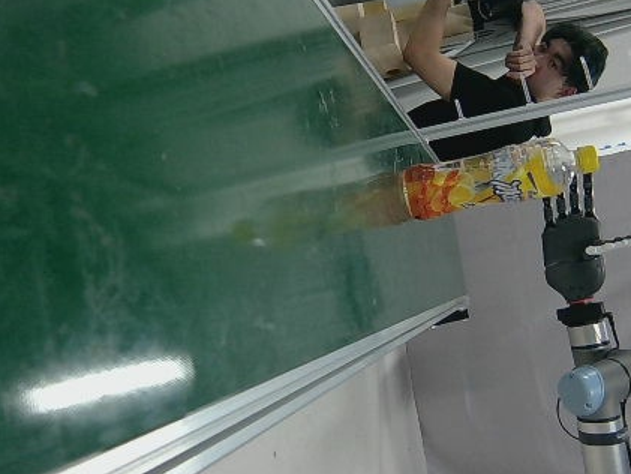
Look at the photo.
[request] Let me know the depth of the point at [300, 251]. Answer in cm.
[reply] 38.2 centimetres
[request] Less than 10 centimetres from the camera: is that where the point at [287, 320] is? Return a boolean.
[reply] false
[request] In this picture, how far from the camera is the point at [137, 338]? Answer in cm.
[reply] 20.9 centimetres
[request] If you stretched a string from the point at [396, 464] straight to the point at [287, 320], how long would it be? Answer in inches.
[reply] 45.6 inches
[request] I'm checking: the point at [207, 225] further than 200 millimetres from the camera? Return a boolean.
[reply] true
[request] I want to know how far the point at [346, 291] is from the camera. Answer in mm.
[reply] 464 millimetres
